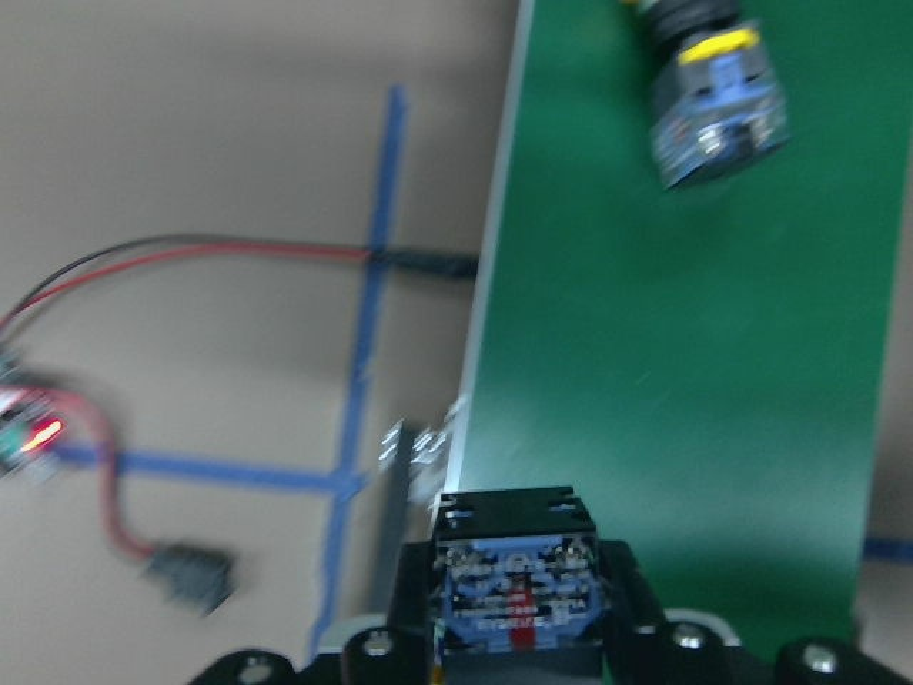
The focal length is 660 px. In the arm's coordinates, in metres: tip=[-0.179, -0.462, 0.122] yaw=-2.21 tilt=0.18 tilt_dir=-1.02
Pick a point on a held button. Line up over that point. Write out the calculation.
Held button: at (514, 607)
Spot straight below the gripper: (511, 582)
Gap right in the image ≈ -0.003 m
Gap up in the image ≈ 0.002 m
Image right, in the arm's axes = (cos(yaw), sin(yaw)) = (cos(-2.21), sin(-2.21)) = (-0.597, -0.803)
Image up, in the arm's axes = (-sin(yaw), cos(yaw)) = (0.803, -0.597)
Move = gap right · image right + gap up · image up = -0.003 · (-0.597, -0.803) + 0.002 · (0.803, -0.597) = (0.003, 0.001) m
New position = tip + move = (-0.179, -0.462) + (0.003, 0.001) = (-0.176, -0.461) m
Distance to move = √(0.003² + 0.001²) = 0.003 m
Lined up to begin with (within 0.02 m)? 0.003 < 0.02, so yes
